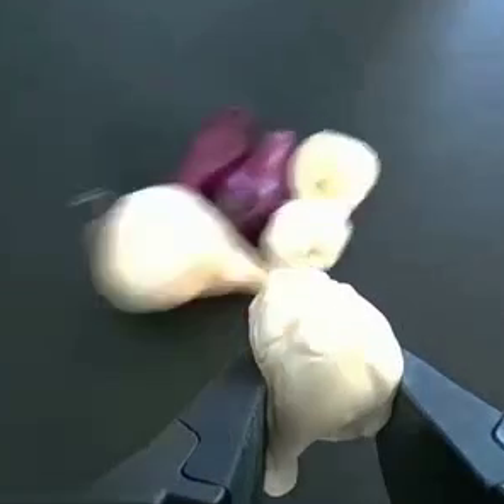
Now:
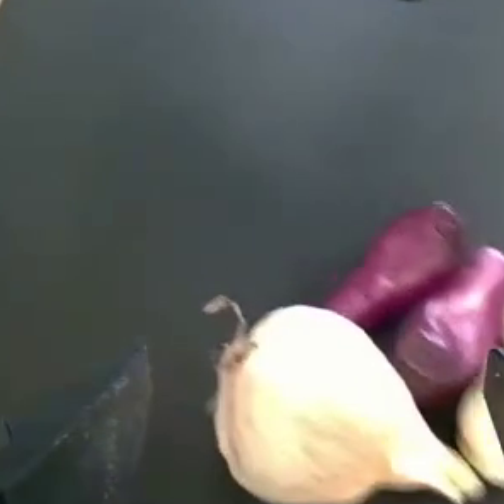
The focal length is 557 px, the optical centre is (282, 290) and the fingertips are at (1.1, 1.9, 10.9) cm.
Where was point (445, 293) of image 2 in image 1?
[248, 162]
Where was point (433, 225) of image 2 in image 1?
[233, 120]
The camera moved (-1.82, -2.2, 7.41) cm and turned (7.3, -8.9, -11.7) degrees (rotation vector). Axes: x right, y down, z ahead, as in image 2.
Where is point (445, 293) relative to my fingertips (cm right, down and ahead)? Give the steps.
In image 1: (248, 162)
Lens distortion: small
With the camera's turn undone = (248, 162) rotated by (-7.3, 8.9, 11.7) degrees = (353, 239)
Disparity in x = 353 − 445 = -92 px
Pixels from centre = 353 − 282 = 71 px
Depth = (focal length × move right − pixels from centre × move ahead) ÷ disparity = (557 × (-1.82) − 71 × 7.41) ÷ (-92) = (-1013.74 − 526.11) ÷ (-92) = -1539.85 ÷ (-92) = 16.7 cm
Right of the camera = (x − centre x) × depth ÷ focal length = (445 − 282) × 16.7 ÷ 557 = 4.9 cm
Down from the camera = (y − centre y) × depth ÷ focal length = (293 − 290) × 16.7 ÷ 557 = 0.1 cm
From the fingertips = (right, down, depth) − fingertips = (4.9, 0.1, 16.7) − (1.1, 1.9, 10.9) = (3.8, -1.8, 5.8) cm
Between the fingers? no
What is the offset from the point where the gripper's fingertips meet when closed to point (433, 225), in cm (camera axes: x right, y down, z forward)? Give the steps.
In image 1: (233, 120)
Lens distortion: small
With the camera's turn undone = (233, 120) rotated by (-7.3, 8.9, 11.7) degrees = (347, 197)
Disparity in x = 347 − 433 = -86 px
Pixels from centre = 347 − 282 = 65 px
Depth = (focal length × move right − pixels from centre × move ahead) ÷ disparity = (557 × (-1.82) − 65 × 7.41) ÷ (-86) = (-1013.74 − 481.65) ÷ (-86) = -1495.39 ÷ (-86) = 17.4 cm
Right of the camera = (x − centre x) × depth ÷ focal length = (433 − 282) × 17.4 ÷ 557 = 4.7 cm
Down from the camera = (y − centre y) × depth ÷ focal length = (225 − 290) × 17.4 ÷ 557 = -2.0 cm
From the fingertips = (right, down, depth) − fingertips = (4.7, -2.0, 17.4) − (1.1, 1.9, 10.9) = (3.6, -3.9, 6.5) cm
Between the fingers? no
